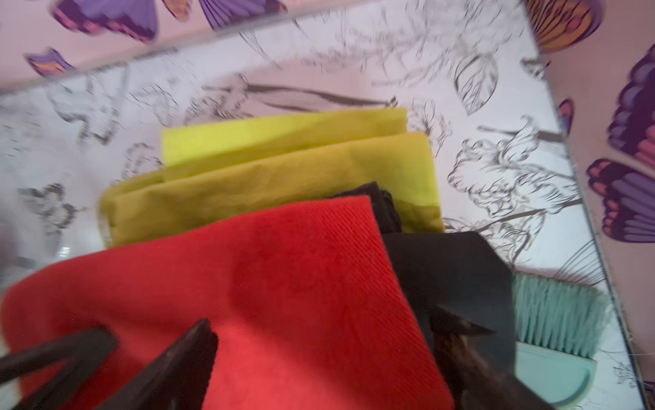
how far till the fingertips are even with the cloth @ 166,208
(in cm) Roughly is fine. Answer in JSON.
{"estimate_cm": 8}
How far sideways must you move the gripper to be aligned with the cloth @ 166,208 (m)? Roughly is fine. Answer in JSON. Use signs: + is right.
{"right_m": -0.11}
